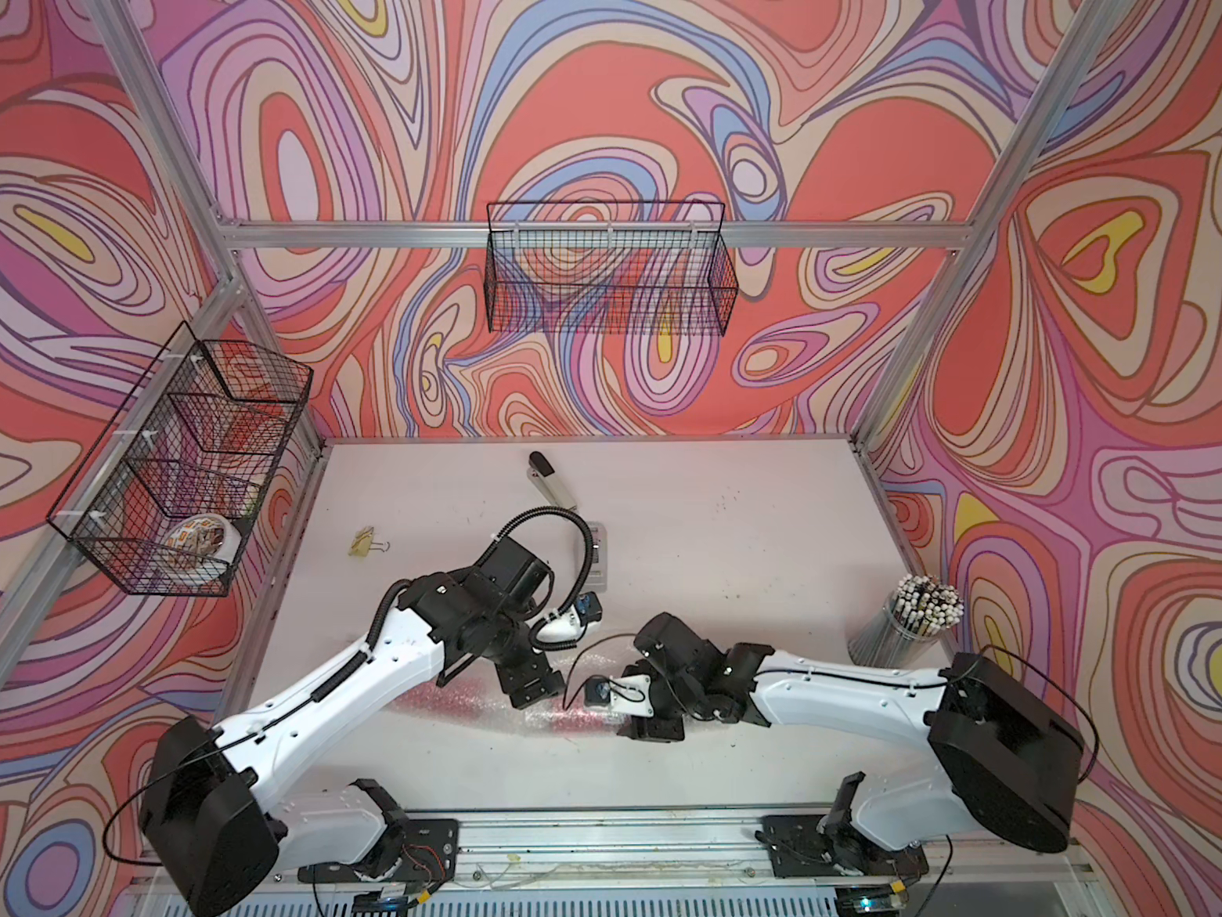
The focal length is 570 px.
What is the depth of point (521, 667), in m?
0.677
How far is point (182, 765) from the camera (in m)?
0.401
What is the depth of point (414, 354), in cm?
110.8
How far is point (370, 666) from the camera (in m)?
0.484
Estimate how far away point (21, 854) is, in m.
0.586
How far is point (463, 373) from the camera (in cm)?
114.5
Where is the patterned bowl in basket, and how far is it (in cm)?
(204, 546), 73.3 cm
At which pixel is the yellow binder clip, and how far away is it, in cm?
(361, 546), 103.5 cm
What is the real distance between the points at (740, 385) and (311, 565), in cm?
91.4
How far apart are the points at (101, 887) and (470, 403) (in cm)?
90.5
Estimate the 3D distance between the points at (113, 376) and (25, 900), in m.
0.578
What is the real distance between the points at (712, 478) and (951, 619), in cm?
48.2
